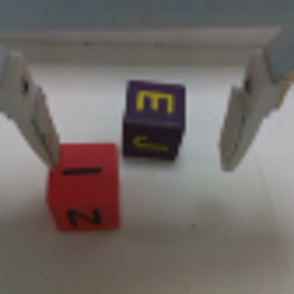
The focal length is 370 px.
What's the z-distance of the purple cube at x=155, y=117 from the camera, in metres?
around 0.203 m
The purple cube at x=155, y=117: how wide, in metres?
around 0.033 m
